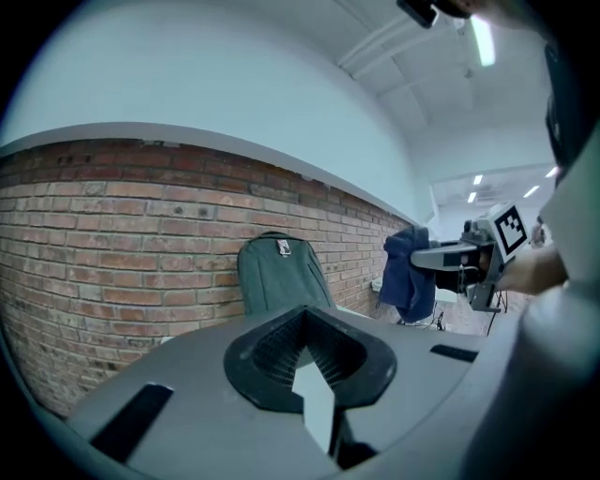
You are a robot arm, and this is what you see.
Straight-line distance, the cloth at pixel (x=409, y=277) to the backpack at pixel (x=279, y=274)?
approx. 13.1in
Which is farther from the spot the photo was taken from, the cloth at pixel (x=409, y=277) or the backpack at pixel (x=279, y=274)?
the backpack
Roughly how much farther back than pixel (x=307, y=294) is pixel (x=265, y=234)?
approx. 5.0in
From the camera's viewpoint, is pixel (x=223, y=320) closer in than pixel (x=314, y=120)?
yes
From where this photo was taken, how far away is pixel (x=190, y=241)?
approx. 15.8in
Give the depth of pixel (x=339, y=245) relative to the camera.
approx. 32.7in
What's the distance to pixel (x=187, y=233) from the camera position?
approx. 15.6in
Kindly provide the distance between pixel (x=187, y=233) and pixel (x=307, y=294).
approx. 17.2in
